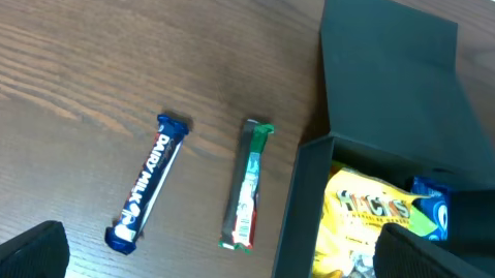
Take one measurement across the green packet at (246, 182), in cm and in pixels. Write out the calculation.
Physical size: about 13.5 cm
Opposite edges: (235, 248), (258, 122)
Size in pixels = sqrt((258 - 235)^2 + (248 - 122)^2) = 128 px
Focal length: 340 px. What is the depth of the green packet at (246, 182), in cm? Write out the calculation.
Depth = focal length * physical size / size in pixels = 340 * 13.5 / 128 = 35.9 cm
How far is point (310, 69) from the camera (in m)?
0.423
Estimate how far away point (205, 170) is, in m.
0.374
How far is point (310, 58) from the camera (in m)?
0.426
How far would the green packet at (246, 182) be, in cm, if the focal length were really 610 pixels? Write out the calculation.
Depth = focal length * physical size / size in pixels = 610 * 13.5 / 128 = 64.3 cm
